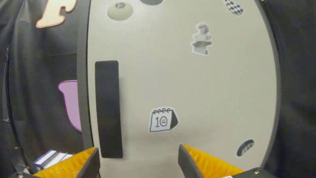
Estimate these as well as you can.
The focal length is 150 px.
Do you know how wide the calendar sticker located at x=162, y=120 is? 1.6 in
What's the z-distance of the cabinet door located at x=191, y=93 from the camera? 8.5 in
How far from the cabinet door located at x=191, y=93 is the long black vertical handle located at x=108, y=109? 4.8 in
